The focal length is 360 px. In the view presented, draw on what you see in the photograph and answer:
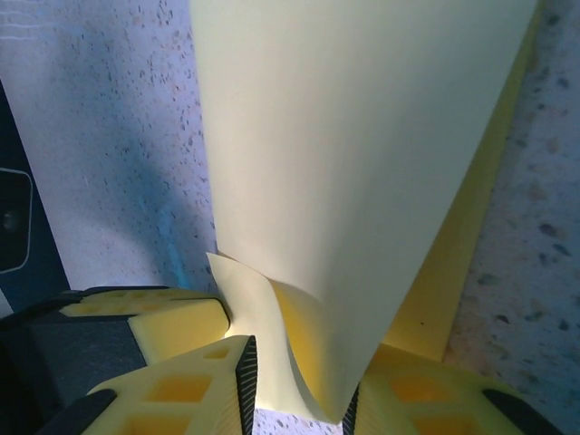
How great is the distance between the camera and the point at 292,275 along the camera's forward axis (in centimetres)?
11.3

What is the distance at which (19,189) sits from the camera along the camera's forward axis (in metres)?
0.156

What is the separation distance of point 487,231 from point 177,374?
6.6 centimetres

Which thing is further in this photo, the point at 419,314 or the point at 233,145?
the point at 233,145

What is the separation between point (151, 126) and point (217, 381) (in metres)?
0.135

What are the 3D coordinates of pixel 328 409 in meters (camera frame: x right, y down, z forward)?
(0.010, 0.050, 0.094)

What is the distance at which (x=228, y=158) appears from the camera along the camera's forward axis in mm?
122

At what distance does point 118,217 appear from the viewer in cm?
25.1

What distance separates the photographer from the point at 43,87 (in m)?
0.316

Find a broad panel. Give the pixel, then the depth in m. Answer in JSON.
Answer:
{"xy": [362, 136], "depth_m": 0.079}

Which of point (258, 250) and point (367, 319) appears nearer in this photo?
point (367, 319)

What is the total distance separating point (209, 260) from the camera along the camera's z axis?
0.158 metres

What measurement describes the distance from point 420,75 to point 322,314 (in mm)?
69

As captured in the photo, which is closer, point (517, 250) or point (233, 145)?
point (517, 250)

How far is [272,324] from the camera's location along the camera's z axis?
128 mm

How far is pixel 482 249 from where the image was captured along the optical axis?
0.068 meters

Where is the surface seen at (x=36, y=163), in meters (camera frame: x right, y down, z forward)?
(-0.345, -0.078, 0.475)
